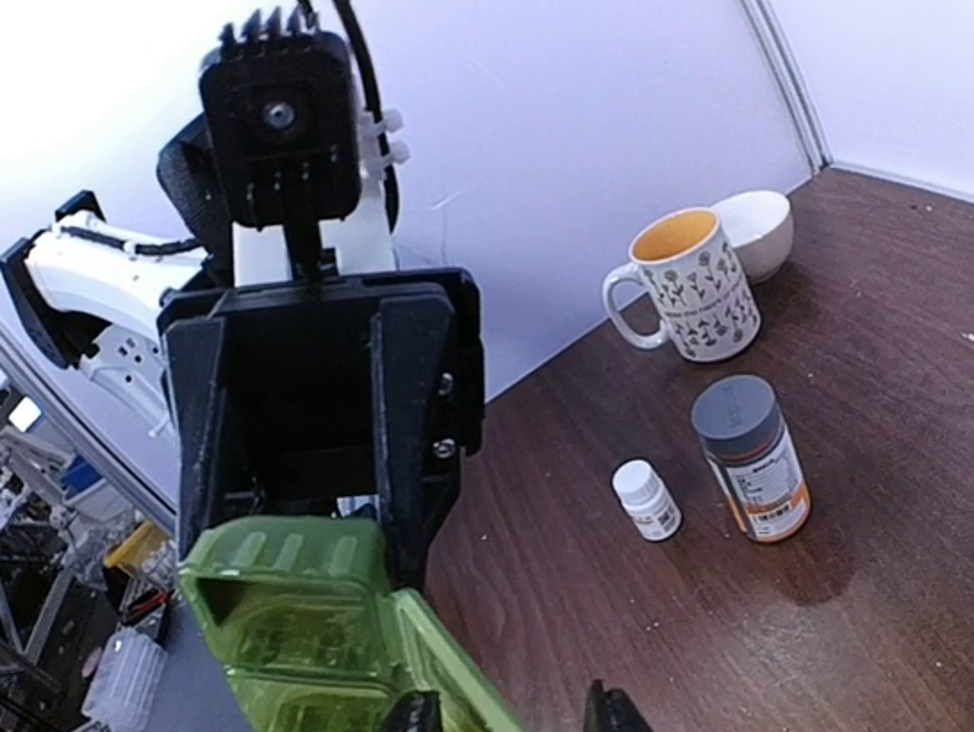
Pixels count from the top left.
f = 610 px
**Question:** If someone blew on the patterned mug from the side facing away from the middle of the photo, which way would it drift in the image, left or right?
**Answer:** left

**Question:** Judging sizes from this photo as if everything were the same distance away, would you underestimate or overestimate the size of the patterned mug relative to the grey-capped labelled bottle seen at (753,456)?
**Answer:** underestimate

